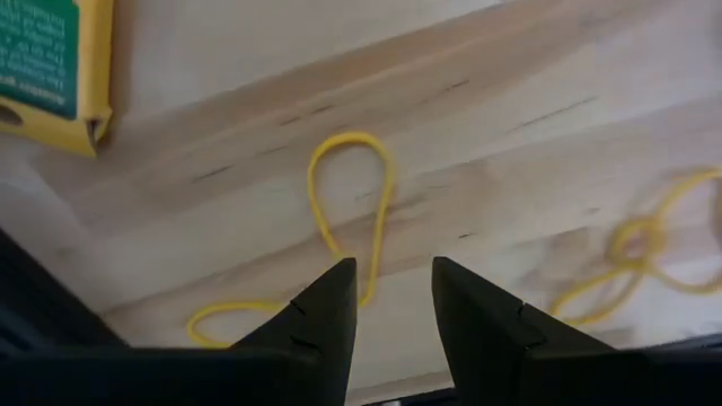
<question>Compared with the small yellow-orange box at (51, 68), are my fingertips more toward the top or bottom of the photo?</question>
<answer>The fingertips are nearer the bottom of the photo than the small yellow-orange box at (51, 68).</answer>
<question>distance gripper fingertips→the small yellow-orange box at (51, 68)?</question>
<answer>About 10.9 cm from the small yellow-orange box at (51, 68).</answer>
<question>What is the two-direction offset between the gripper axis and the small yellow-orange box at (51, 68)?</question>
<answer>In the gripper frame, pointing the fingers straight at the small yellow-orange box at (51, 68) calls for a shift of 9.3 cm left and 5.7 cm up.</answer>
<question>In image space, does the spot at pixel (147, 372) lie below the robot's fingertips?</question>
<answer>Yes.</answer>
